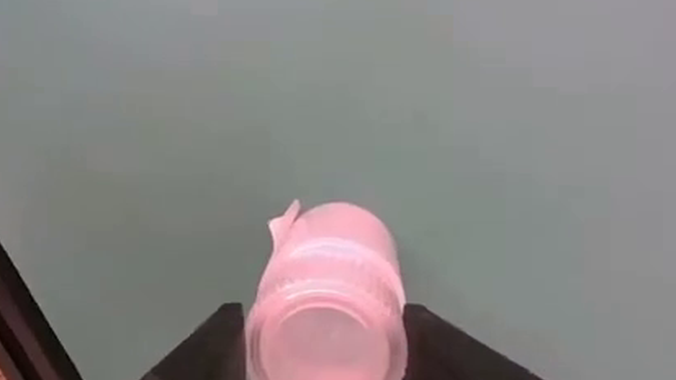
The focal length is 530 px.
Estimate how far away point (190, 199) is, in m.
0.16
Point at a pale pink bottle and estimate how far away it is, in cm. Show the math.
Location: (326, 316)
Edges: (249, 313), (403, 313)
Apparent size = 403 - 249 = 154 px
True size: about 2.9 cm
Depth = focal length * true size / apparent size = 530 * 2.9 / 154 = 10.0 cm
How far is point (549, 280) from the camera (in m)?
0.15
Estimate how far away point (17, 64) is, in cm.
16.0
